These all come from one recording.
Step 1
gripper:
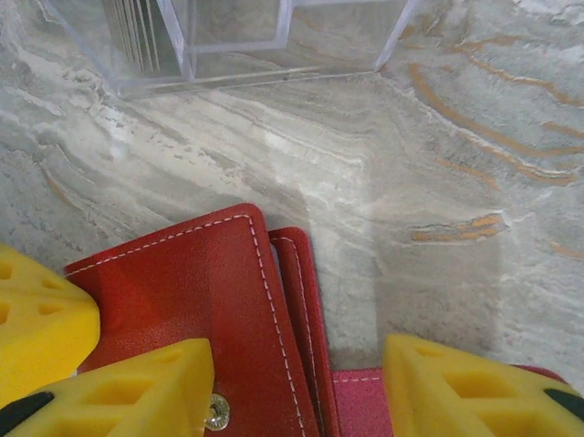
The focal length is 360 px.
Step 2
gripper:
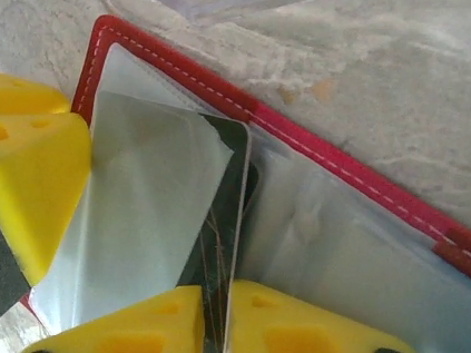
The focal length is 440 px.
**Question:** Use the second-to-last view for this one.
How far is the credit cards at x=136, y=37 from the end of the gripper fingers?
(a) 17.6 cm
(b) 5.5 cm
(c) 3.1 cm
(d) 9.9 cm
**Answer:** d

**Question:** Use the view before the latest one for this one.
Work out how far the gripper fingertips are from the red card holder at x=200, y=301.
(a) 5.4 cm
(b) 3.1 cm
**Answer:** b

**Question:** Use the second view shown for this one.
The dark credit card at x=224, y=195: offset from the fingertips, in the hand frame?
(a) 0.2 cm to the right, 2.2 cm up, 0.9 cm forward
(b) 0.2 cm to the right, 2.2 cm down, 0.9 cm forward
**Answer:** a

